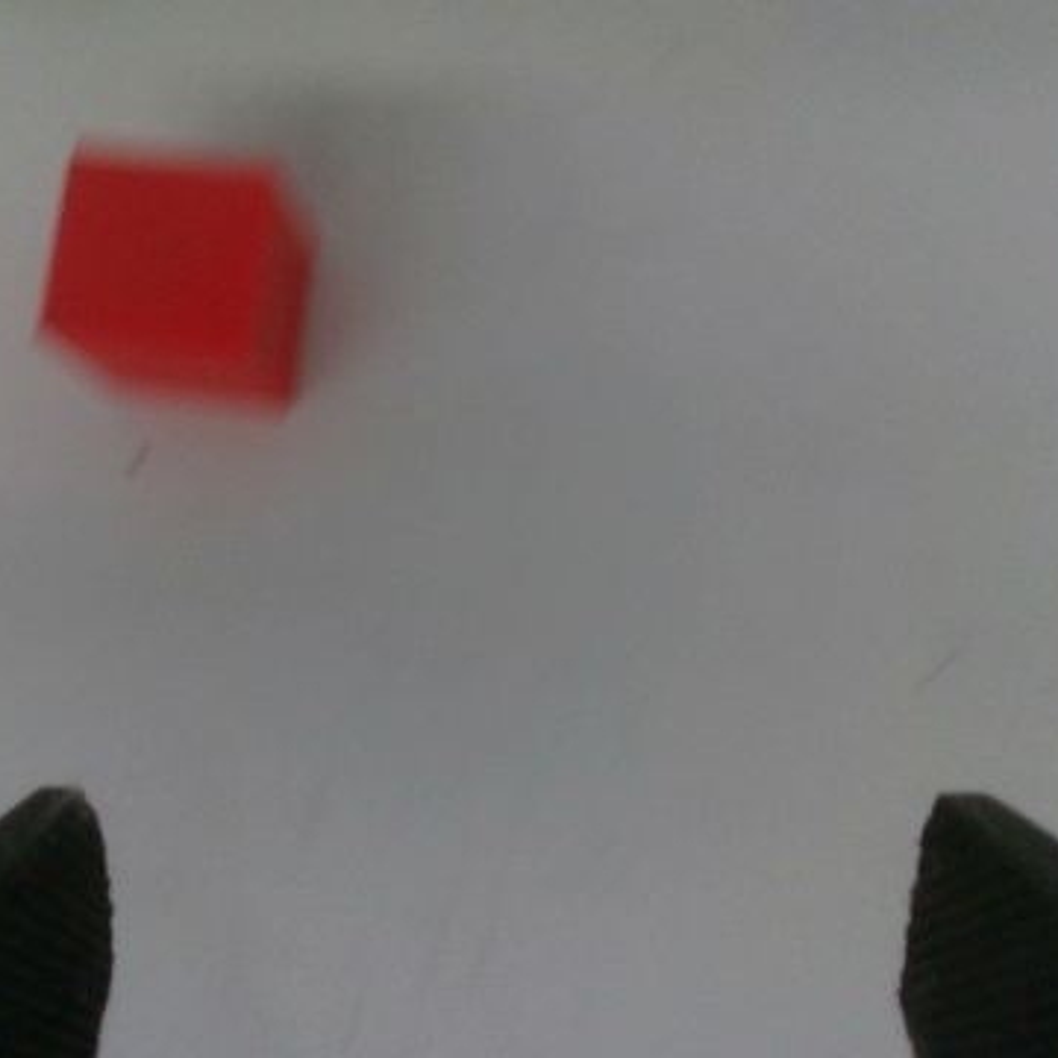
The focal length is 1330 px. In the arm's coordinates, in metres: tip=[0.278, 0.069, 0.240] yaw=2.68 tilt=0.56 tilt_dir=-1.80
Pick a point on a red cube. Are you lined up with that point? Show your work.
Red cube: pixel (180, 248)
Going straight down, the gripper lands at: (591, 817)
Gap right in the picture ≈ -0.087 m
Gap up in the picture ≈ 0.123 m
Picture right, in the arm's axes = (cos(yaw), sin(yaw)) = (cos(2.68), sin(2.68)) = (-0.895, 0.445)
Picture up, in the arm's axes = (-sin(yaw), cos(yaw)) = (-0.445, -0.895)
Move = gap right * picture right + gap up * picture up = -0.087 * (-0.895, 0.445) + 0.123 * (-0.445, -0.895) = (0.023, -0.149) m
Goal = tip + move = (0.278, 0.069) + (0.023, -0.149) = (0.301, -0.080) m
Length of the move = sqrt(0.023^2 + (-0.149)^2) = 0.151 m
Lined up (within 0.02 m)? 0.151 >= 0.02, so no
